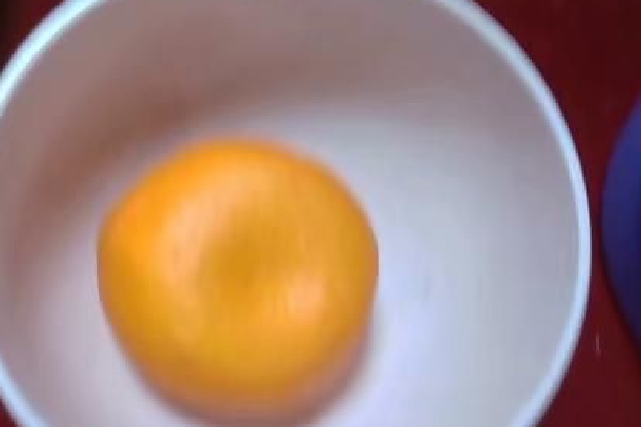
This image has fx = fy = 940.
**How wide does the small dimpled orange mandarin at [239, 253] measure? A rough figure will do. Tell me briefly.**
The width of the small dimpled orange mandarin at [239, 253] is 7 centimetres.

